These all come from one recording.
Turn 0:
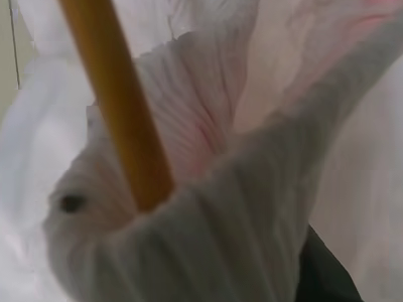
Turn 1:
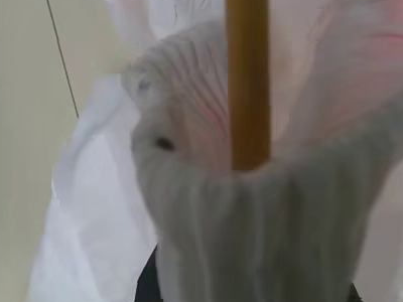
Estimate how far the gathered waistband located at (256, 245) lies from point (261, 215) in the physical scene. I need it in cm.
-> 0.5 centimeters
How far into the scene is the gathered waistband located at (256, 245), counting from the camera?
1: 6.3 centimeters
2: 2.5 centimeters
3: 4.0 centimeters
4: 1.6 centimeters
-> 1
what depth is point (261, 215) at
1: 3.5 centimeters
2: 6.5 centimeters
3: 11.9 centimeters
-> 2
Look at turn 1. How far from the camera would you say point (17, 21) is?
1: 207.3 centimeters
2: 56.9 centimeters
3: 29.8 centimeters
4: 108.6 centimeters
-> 3
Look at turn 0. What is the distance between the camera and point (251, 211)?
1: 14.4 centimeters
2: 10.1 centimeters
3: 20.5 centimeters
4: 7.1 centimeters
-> 4
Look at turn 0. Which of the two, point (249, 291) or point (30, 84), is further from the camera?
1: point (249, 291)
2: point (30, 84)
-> 2
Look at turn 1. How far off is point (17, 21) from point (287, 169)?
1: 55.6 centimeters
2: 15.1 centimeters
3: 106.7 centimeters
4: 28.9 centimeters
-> 4
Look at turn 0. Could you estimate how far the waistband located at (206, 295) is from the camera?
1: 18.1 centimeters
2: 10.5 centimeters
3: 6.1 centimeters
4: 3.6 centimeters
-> 3
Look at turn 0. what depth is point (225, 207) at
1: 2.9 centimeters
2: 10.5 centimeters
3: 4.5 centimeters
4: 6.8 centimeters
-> 4
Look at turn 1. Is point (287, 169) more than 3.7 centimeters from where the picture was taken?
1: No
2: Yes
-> 2
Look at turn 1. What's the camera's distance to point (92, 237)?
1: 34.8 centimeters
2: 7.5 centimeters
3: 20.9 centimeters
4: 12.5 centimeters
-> 3
